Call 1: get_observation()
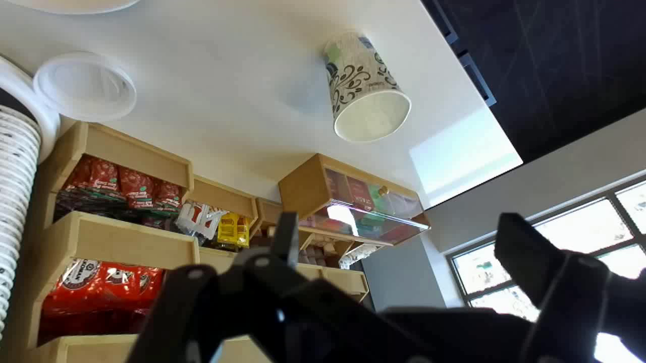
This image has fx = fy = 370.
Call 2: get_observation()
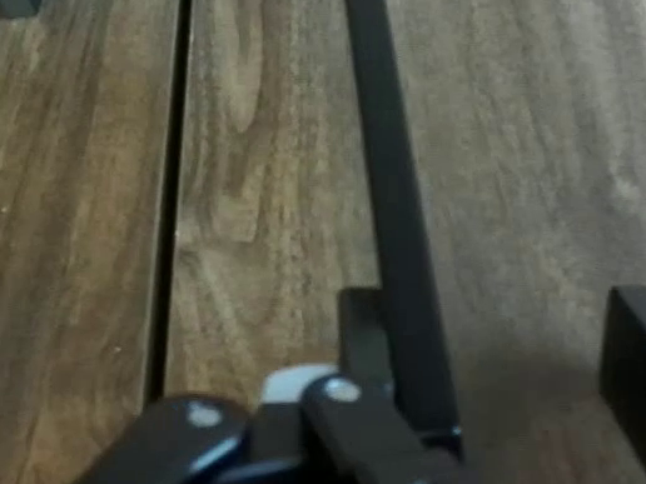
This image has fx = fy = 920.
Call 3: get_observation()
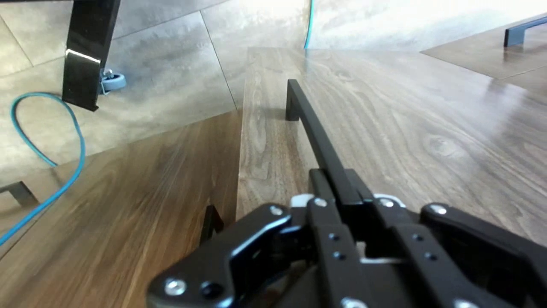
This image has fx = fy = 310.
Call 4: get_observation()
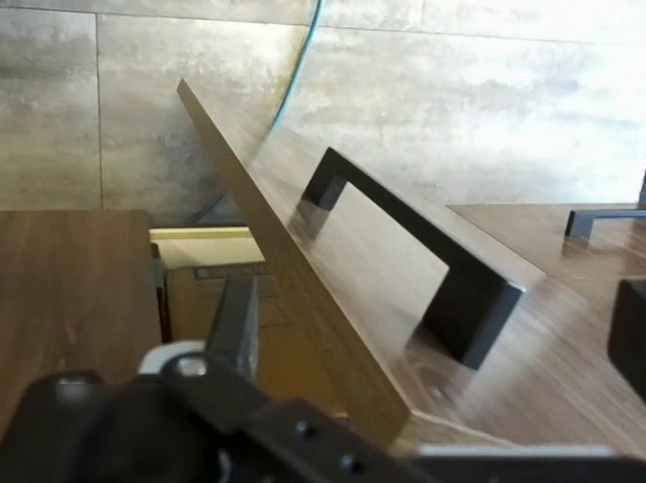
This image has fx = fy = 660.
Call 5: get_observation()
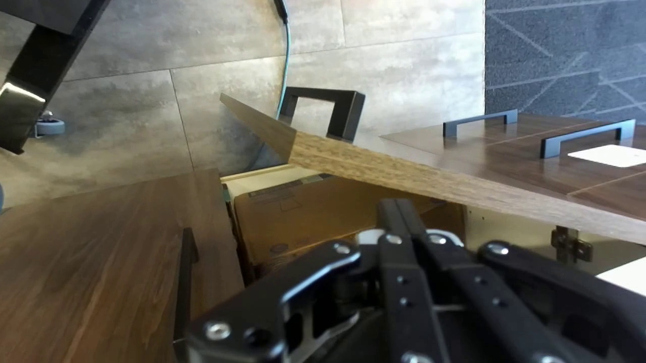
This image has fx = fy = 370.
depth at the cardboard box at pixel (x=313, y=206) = 0.72 m.
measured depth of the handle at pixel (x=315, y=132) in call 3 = 0.21 m.
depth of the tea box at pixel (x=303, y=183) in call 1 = 0.66 m.
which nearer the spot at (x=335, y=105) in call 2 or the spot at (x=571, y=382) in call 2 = The spot at (x=571, y=382) in call 2.
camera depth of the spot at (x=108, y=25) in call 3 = 0.65 m.
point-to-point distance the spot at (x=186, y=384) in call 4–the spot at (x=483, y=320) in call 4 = 0.15 m.
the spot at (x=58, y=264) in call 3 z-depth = 0.44 m.
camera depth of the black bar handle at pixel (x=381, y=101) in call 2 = 0.19 m.
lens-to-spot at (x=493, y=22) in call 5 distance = 1.15 m.
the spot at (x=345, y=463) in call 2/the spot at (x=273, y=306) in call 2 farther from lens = The spot at (x=273, y=306) in call 2.
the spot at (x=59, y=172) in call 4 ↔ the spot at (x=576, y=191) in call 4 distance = 0.85 m.
